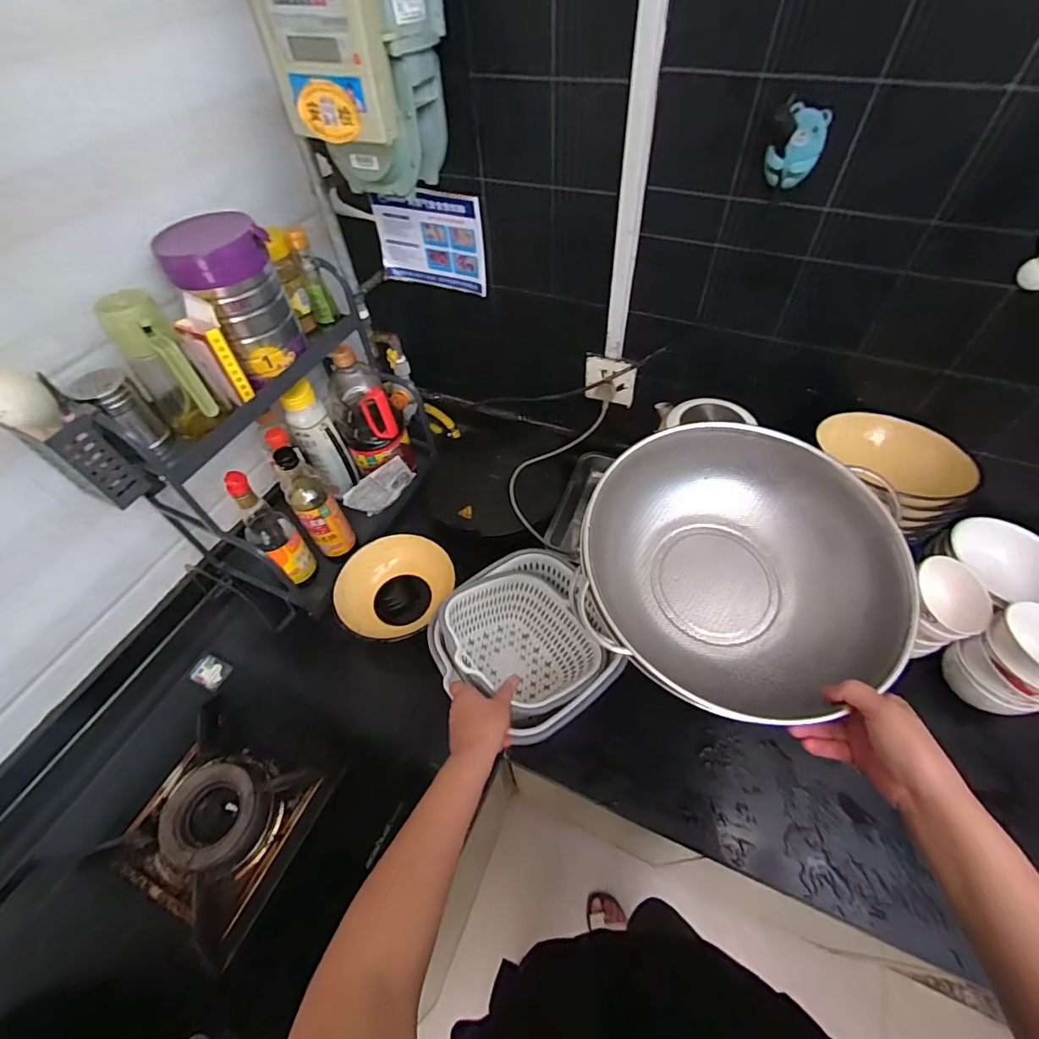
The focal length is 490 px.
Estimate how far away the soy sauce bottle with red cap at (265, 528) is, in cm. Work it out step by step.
Edges: (223, 480), (313, 576)
Physical size ≈ 21.1 cm
Size in pixels = sqrt((313 - 223)^2 + (576 - 480)^2) = 132 px
Distance = focal length * physical size / size in pixels = 490 * 21.1 / 132 = 78.3 cm
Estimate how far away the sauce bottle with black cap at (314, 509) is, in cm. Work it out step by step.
Edges: (275, 449), (347, 554)
Physical size ≈ 21.4 cm
Size in pixels = sqrt((347 - 275)^2 + (554 - 449)^2) = 127 px
Distance = focal length * physical size / size in pixels = 490 * 21.4 / 127 = 82.6 cm
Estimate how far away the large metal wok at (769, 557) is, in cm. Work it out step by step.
Edges: (582, 573), (916, 573)
Physical size ≈ 35.4 cm
Size in pixels = 916 - 582 = 334 px
Distance = focal length * physical size / size in pixels = 490 * 35.4 / 334 = 51.9 cm
